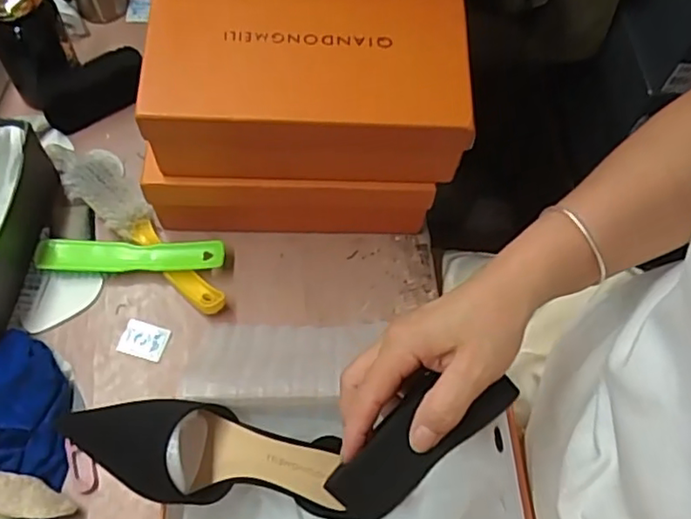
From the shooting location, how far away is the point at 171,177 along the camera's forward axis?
60.1 cm

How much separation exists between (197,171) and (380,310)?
0.754ft

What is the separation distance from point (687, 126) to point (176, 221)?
47.5cm

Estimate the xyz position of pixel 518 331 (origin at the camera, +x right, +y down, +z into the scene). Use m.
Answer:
(0.100, 0.042, 0.363)

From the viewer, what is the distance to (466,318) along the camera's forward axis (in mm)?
364

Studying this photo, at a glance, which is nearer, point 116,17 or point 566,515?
point 566,515

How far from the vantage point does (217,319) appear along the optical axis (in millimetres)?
636

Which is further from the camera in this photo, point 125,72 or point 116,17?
point 116,17

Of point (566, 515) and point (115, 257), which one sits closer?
point (566, 515)

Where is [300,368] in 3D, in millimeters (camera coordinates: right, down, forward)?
(-41, 97, 551)

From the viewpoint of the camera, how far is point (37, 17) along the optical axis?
2.185 feet

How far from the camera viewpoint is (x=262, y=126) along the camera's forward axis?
536 millimetres

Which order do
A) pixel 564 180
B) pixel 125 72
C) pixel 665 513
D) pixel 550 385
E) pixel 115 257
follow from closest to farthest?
pixel 665 513 < pixel 550 385 < pixel 115 257 < pixel 125 72 < pixel 564 180

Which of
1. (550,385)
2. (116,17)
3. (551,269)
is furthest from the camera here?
(116,17)

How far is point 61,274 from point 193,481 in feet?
0.943

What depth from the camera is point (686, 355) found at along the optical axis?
12.17 inches

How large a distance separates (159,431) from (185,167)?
247 mm

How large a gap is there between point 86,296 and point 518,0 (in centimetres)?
72.5

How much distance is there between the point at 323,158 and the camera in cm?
57.7

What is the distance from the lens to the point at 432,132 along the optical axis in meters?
0.550

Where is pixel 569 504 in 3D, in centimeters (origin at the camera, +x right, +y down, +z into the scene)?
(14.3, 15.7, 40.0)

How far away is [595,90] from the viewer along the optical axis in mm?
1125

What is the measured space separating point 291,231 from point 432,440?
371 mm
